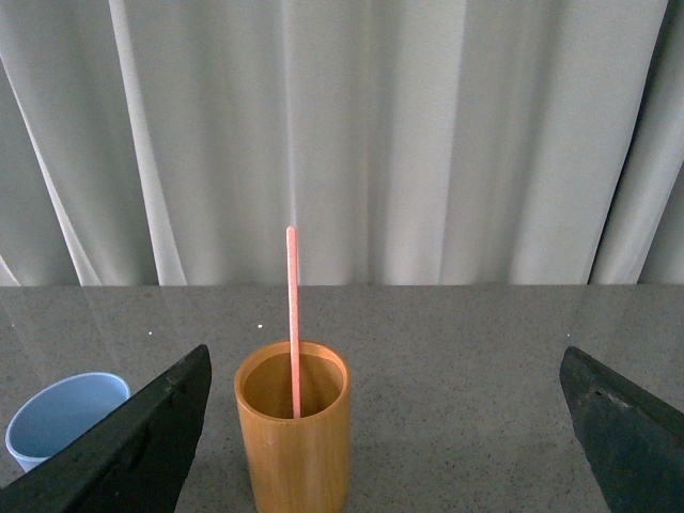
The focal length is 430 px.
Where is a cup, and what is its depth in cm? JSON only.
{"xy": [297, 456], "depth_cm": 28.1}
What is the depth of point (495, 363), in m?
0.493
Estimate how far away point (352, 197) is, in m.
0.581
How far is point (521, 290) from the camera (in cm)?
62.6
